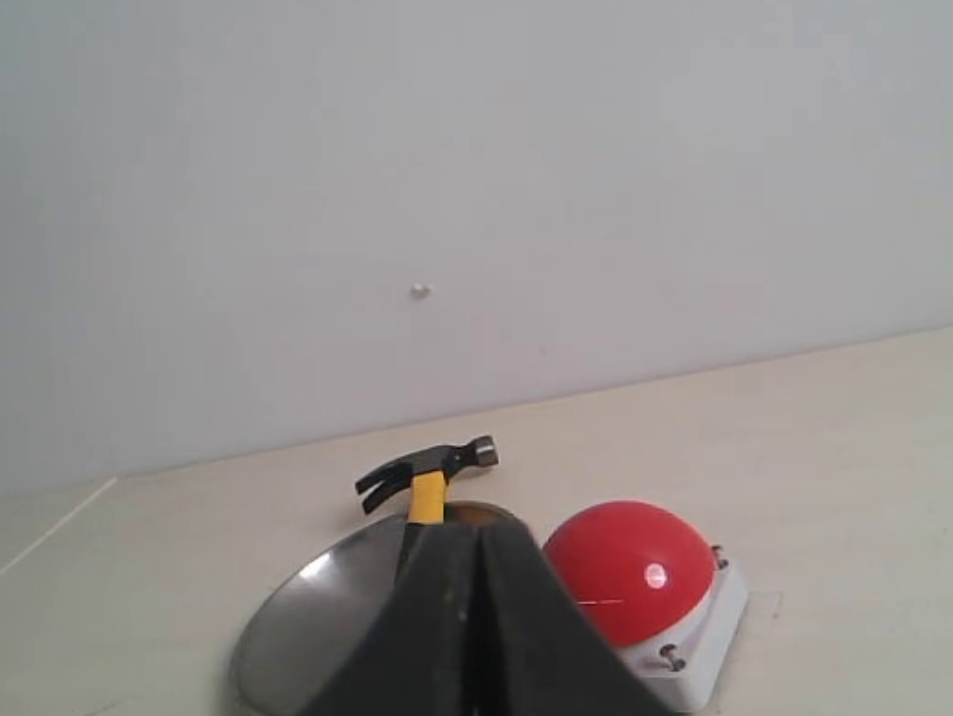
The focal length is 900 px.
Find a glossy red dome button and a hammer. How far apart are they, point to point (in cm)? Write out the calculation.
Glossy red dome button: pixel (635, 565), depth ≈ 40.5 cm
Hammer: pixel (425, 472), depth ≈ 66.5 cm
Offset in the image plane ≈ 10.5 cm
Depth offset = 66.5 − 40.5 = 26.0 cm
Distance = √(offset in the image plane² + depth offset²) = √(10.5² + 26.0²) = 28.0 cm
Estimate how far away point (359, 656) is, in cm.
8.4
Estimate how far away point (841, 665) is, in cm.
39.1
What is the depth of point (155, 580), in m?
0.761
